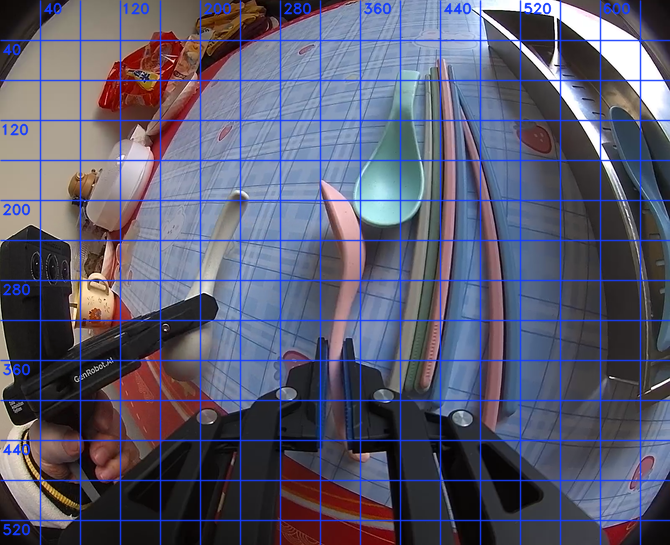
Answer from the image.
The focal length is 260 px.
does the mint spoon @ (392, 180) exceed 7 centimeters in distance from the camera Yes.
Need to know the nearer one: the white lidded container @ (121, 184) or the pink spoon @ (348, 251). The pink spoon.
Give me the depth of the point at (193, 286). 16.2 centimeters.
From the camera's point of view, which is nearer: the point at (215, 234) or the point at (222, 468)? The point at (222, 468).
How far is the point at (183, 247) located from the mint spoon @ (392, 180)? 22.6 centimeters.
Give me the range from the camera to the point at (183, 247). 24.4 centimeters.
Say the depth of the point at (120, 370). 8.8 centimeters.
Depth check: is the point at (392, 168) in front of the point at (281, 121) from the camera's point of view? Yes.
